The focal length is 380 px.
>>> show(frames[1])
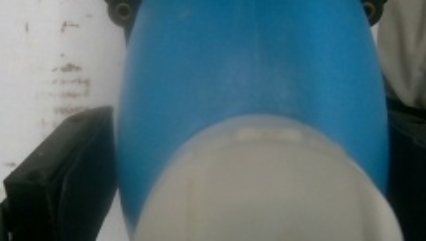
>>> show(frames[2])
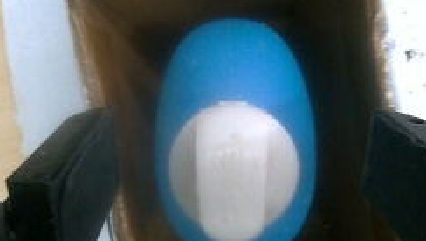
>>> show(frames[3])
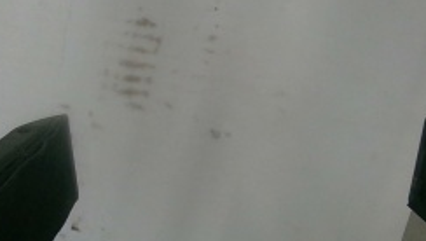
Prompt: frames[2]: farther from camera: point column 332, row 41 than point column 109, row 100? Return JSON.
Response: {"result": true}

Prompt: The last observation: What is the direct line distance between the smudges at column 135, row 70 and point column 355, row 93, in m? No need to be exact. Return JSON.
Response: {"result_m": 0.17}

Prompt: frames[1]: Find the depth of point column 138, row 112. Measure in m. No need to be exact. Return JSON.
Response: {"result_m": 0.07}

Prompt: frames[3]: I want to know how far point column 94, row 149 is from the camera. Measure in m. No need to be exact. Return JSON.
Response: {"result_m": 0.31}

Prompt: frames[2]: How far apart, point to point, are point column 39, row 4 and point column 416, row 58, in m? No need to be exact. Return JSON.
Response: {"result_m": 0.29}

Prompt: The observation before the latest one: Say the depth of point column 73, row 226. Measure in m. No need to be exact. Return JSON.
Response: {"result_m": 0.07}

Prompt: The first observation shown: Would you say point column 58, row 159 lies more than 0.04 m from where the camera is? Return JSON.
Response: {"result": true}

